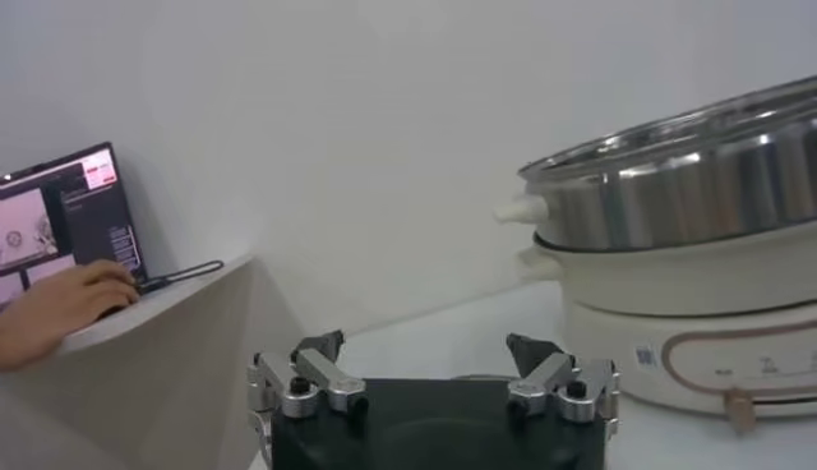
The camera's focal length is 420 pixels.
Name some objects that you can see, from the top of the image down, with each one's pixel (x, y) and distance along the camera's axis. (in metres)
1. stainless steel steamer pot: [744, 165], 0.265 m
2. laptop: [61, 213], 0.778 m
3. white electric cooker: [682, 249], 0.294 m

